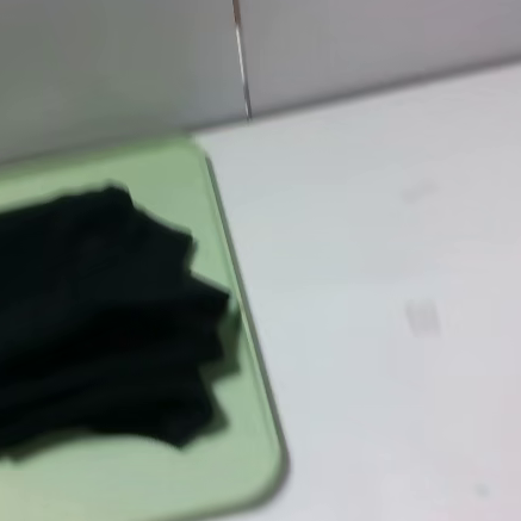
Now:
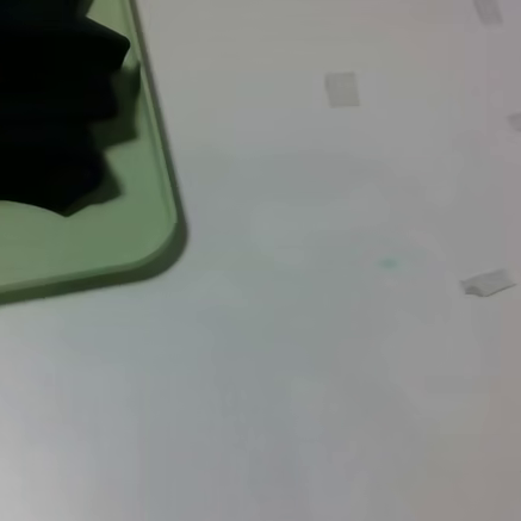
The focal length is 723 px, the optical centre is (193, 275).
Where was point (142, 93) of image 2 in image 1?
[243, 331]
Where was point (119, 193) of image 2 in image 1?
[227, 425]
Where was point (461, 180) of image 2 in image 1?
out of view
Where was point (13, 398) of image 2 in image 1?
out of view
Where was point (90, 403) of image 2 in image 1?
out of view
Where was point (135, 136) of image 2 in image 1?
[238, 369]
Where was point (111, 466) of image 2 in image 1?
out of view
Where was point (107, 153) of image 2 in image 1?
[215, 385]
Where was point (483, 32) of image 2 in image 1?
out of view
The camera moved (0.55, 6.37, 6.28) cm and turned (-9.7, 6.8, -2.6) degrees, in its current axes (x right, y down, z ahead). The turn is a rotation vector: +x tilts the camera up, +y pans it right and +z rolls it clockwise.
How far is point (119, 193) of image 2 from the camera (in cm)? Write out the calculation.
Same point in image 1: (227, 425)
Lens distortion: small
Corrected for the turn = (227, 425) rotated by (9.7, -6.8, 2.6) degrees = (137, 300)
Shift in y = 300 − 193 = 107 px
Pixels from centre = 300 − 275 = 25 px
Depth = (focal length × move down − pixels from centre × move ahead) ÷ shift = (723 × 6.37 − 25 × 6.28) ÷ 107 = (4605.51 − 157) ÷ 107 = 4448.51 ÷ 107 = 41.6 cm
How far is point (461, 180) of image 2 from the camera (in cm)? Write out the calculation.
Same point in image 1: out of view, so can't triangulate
Depth by eye ≈ 41.9 cm
